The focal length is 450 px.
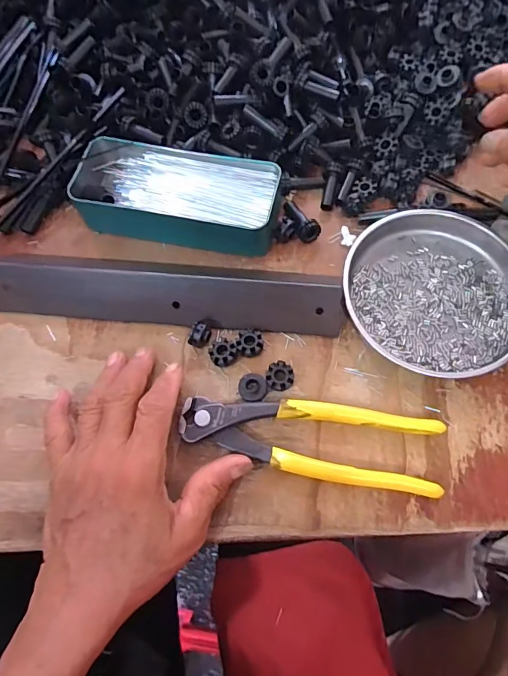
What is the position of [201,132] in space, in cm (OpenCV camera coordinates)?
(-4.1, -16.3, 35.7)

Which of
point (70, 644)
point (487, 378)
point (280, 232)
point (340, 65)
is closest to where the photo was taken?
point (70, 644)

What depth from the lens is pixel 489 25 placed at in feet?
1.247

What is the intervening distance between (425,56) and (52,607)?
0.493m

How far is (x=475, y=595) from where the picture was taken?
1.583ft

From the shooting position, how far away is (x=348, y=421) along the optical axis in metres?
0.285

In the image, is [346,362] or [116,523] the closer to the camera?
[116,523]

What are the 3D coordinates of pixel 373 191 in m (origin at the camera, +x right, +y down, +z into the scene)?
(0.096, -0.117, 0.353)

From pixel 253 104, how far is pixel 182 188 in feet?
0.290

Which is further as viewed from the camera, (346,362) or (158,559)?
(346,362)

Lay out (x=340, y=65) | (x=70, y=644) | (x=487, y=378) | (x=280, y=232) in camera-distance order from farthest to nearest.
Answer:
(x=340, y=65) → (x=280, y=232) → (x=487, y=378) → (x=70, y=644)

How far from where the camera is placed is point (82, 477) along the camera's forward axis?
9.87 inches

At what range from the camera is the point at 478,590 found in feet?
1.586

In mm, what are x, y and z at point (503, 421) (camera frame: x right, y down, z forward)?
(165, 55, 287)

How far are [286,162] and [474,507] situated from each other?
286 mm

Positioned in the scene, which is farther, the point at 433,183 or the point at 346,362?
the point at 433,183

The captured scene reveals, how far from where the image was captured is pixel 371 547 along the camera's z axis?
670 mm

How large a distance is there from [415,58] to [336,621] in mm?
493

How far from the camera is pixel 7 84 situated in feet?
1.324

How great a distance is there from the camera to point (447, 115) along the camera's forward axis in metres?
0.360

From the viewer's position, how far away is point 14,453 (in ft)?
1.004

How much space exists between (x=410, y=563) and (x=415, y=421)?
392 mm

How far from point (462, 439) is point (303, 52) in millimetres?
329
